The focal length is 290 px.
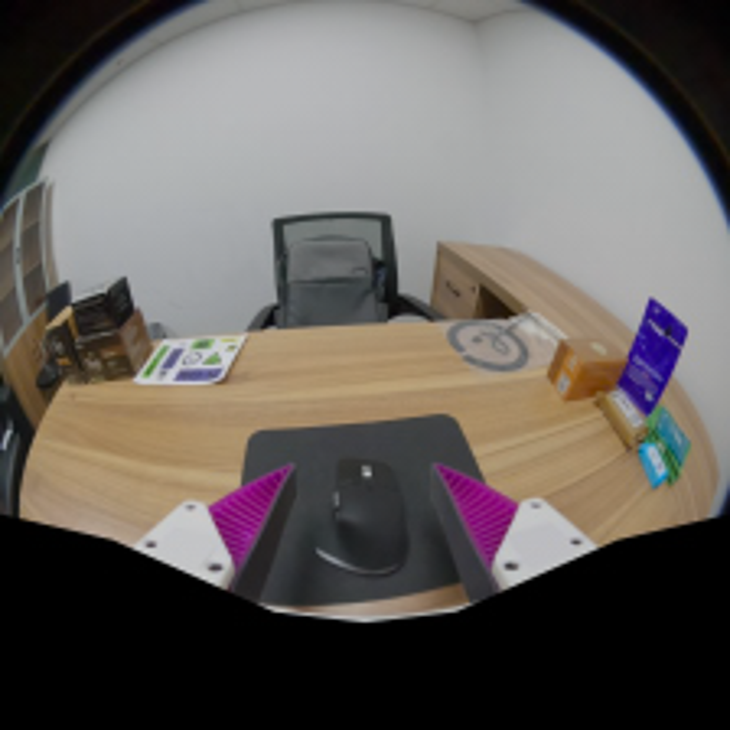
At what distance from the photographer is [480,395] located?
1.253ft

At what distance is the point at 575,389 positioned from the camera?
0.353 m

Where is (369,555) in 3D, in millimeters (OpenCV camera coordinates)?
(4, 157, 195)

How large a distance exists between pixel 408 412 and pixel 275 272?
0.716 meters

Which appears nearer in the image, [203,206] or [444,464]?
[444,464]

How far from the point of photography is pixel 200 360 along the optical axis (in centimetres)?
43.2

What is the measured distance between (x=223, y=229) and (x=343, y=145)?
0.795m

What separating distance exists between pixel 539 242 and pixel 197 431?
1.453 m

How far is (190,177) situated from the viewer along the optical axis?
107.9 cm

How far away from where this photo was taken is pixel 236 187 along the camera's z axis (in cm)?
118.6

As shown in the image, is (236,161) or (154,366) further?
(236,161)

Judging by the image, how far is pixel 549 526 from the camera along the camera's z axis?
75mm

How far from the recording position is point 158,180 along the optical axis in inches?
40.14

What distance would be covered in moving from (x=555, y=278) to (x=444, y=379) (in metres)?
0.918

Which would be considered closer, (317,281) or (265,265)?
(317,281)

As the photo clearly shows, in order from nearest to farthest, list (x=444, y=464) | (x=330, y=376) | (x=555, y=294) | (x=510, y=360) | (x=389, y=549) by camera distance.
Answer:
(x=389, y=549) → (x=444, y=464) → (x=330, y=376) → (x=510, y=360) → (x=555, y=294)

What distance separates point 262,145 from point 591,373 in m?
1.626

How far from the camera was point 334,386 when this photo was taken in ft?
1.289

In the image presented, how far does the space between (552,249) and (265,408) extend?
4.249 ft

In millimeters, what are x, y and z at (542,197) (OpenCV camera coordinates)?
(824, -774, 954)

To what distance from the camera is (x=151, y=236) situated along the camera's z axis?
121.0 centimetres

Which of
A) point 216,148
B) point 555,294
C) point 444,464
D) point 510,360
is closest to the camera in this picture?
point 444,464

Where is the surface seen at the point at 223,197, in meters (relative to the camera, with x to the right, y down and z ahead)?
(-0.768, -0.900, 1.201)
